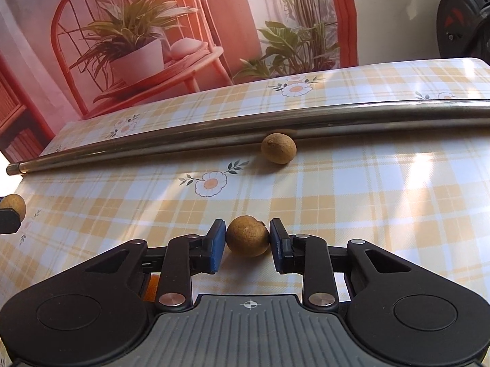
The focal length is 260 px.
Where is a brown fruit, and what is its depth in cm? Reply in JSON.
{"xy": [246, 235], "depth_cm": 13.5}
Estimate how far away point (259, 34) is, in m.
0.655
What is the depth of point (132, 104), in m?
0.619
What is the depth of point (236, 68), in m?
0.695
